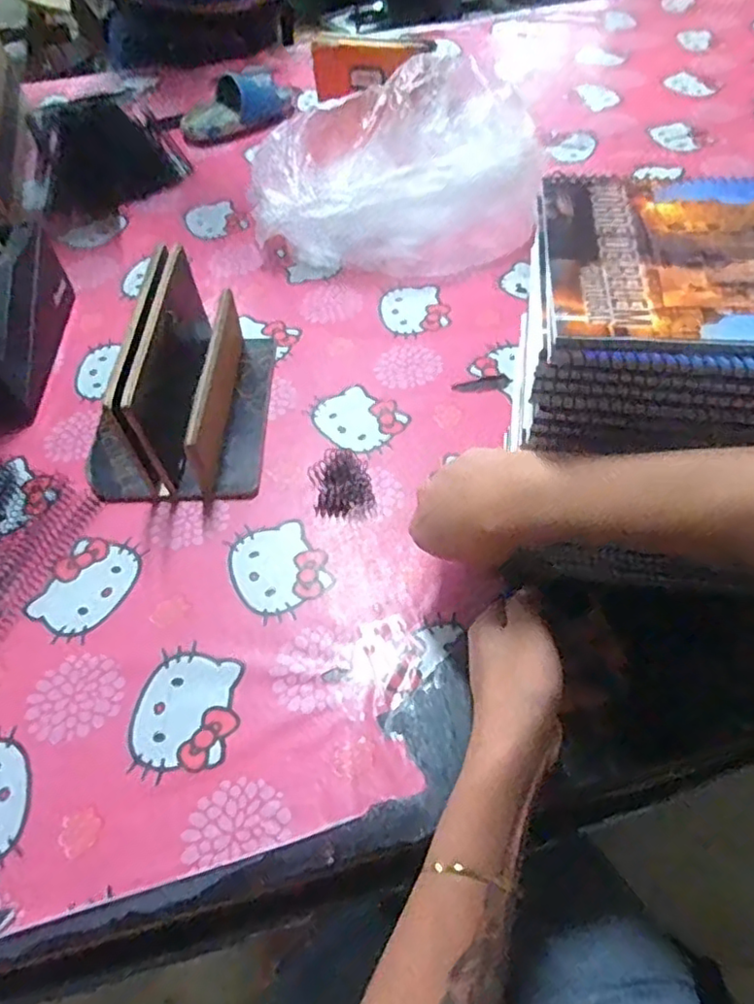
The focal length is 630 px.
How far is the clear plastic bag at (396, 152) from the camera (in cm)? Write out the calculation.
Opposite edges: (251, 164), (542, 164)
Actual size parallel to the image plane ≈ 33.6 cm
Size in the image = 542 - 251 = 291 px
Depth = focal length × actual size / size in the image = 630 × 33.6 / 291 = 72.7 cm
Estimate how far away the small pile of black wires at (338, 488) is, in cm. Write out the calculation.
Opposite edges: (342, 449), (342, 519)
Actual size parallel to the image plane ≈ 5.9 cm
Size in the image = 519 - 449 = 70 px
Depth = focal length × actual size / size in the image = 630 × 5.9 / 70 = 53.1 cm
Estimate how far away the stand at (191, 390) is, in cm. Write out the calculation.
Opposite edges: (180, 247), (180, 501)
Actual size parallel to the image plane ≈ 22.1 cm
Size in the image = 501 - 247 = 254 px
Depth = focal length × actual size / size in the image = 630 × 22.1 / 254 = 54.8 cm
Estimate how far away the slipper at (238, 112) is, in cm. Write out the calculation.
Opposite edges: (180, 130), (293, 89)
Actual size parallel to the image plane ≈ 17.2 cm
Size in the image = √((293 - 180)² + (130 - 89)²) = 120 px
Depth = focal length × actual size / size in the image = 630 × 17.2 / 120 = 90.3 cm
